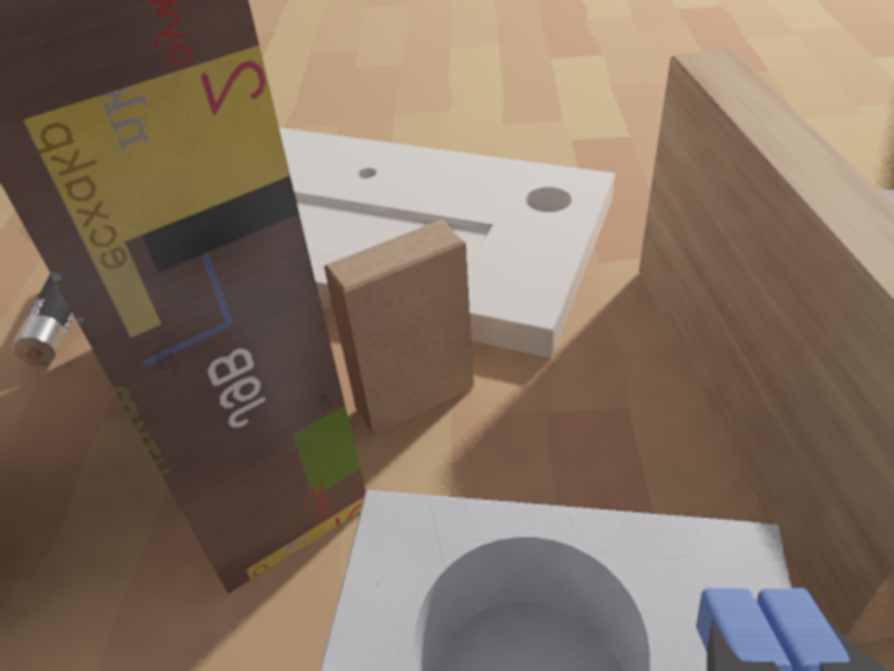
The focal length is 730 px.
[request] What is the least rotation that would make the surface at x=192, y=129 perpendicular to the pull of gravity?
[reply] Approximately 90 deg.
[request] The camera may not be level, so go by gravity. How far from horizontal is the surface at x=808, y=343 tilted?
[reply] Approximately 90 deg.
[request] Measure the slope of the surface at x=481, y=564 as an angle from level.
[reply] Approximately 90 deg.
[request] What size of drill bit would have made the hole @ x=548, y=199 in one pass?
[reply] Approximately 1.9 cm.
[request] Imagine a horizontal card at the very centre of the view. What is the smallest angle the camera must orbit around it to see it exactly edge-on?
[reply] Approximately 43 deg.
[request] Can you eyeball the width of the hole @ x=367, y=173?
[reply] Approximately 0.9 cm.
